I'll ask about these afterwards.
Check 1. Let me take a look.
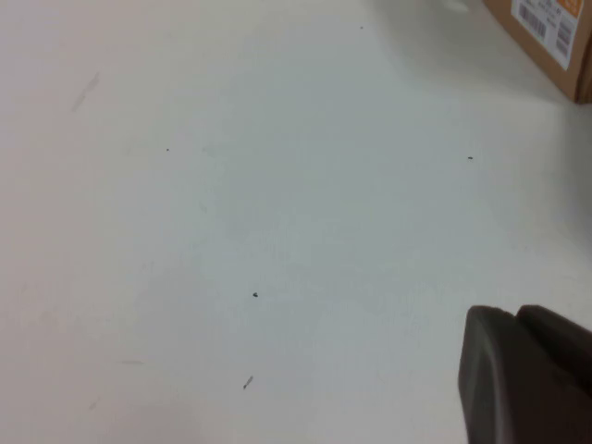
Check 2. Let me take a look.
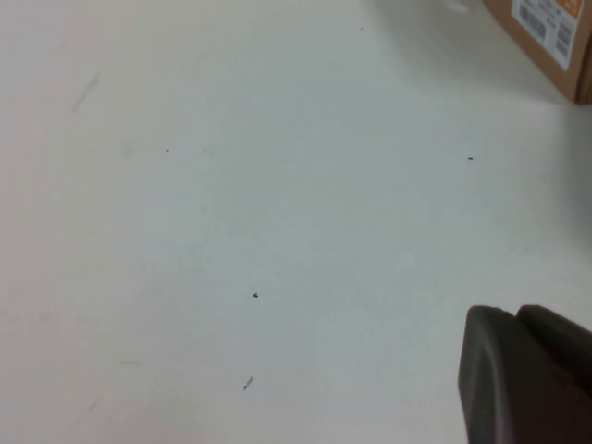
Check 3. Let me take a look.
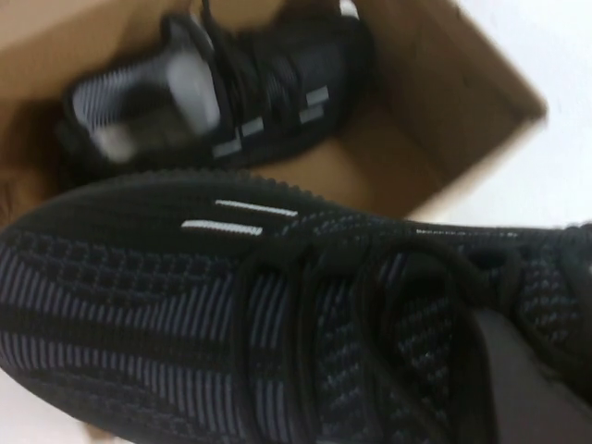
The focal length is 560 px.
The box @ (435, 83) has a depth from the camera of 15.1 inches.
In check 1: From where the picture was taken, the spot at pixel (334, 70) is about 16.9 inches away.
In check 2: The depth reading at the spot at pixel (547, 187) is 12.3 inches.
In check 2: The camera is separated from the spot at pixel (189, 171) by 14.1 inches.
